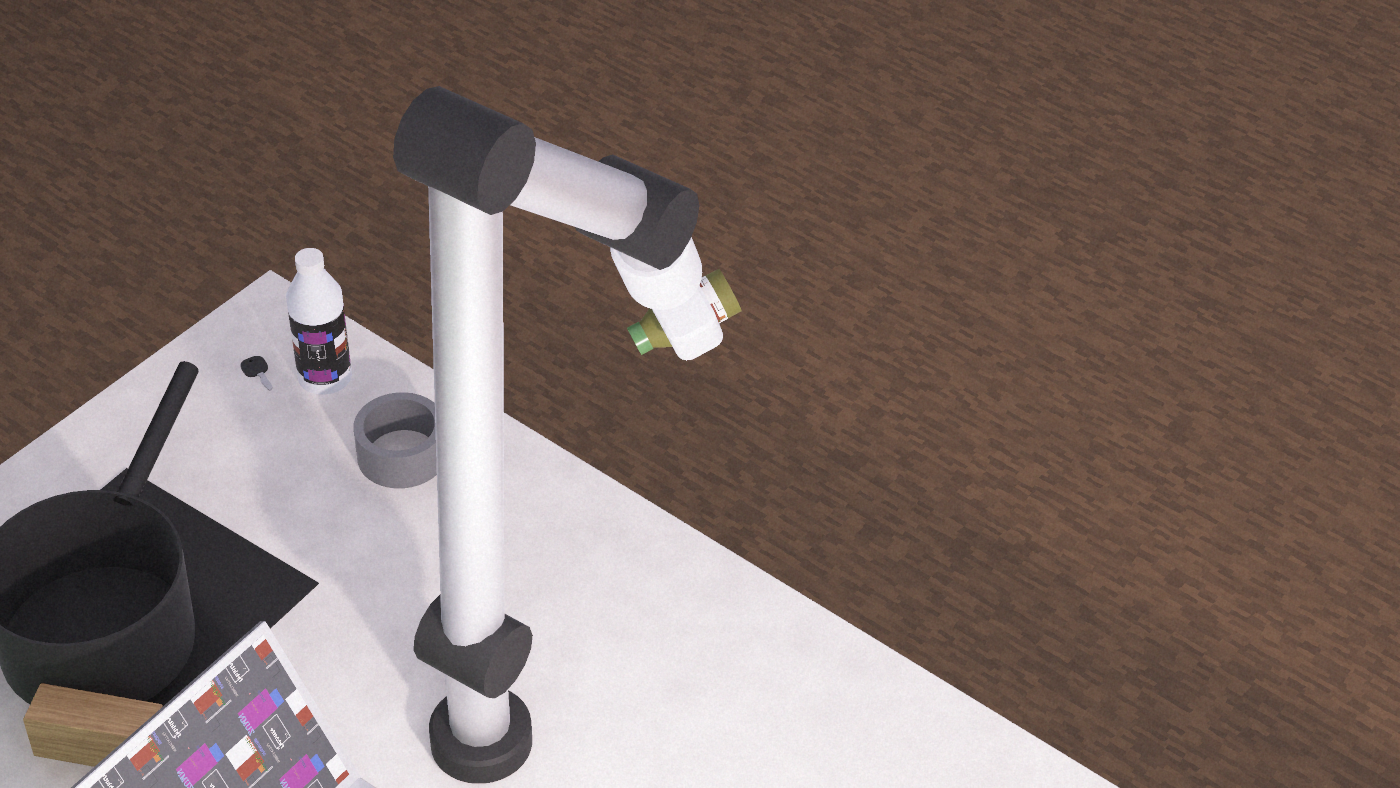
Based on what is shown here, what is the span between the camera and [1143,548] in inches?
147.00

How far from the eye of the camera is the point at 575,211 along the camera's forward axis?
2.030m

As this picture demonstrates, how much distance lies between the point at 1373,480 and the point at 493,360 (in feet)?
7.135

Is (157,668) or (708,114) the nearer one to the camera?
(157,668)

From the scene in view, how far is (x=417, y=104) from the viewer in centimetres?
190.1

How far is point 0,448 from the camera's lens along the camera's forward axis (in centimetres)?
385.1

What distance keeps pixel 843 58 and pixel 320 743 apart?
2.506 m

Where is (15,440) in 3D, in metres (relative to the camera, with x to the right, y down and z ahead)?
(-1.068, 0.073, 3.863)

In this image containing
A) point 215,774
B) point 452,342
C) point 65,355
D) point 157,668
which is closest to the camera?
point 452,342

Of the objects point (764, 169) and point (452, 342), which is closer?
point (452, 342)

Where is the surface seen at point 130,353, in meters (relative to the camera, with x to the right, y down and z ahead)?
(-0.920, -0.065, 4.002)

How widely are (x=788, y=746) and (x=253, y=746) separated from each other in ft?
1.688

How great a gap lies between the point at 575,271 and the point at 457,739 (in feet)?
6.107

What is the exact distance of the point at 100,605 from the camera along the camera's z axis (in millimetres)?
2519

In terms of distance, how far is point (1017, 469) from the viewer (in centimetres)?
384.5

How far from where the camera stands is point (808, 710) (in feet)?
8.016

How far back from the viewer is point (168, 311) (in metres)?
4.072

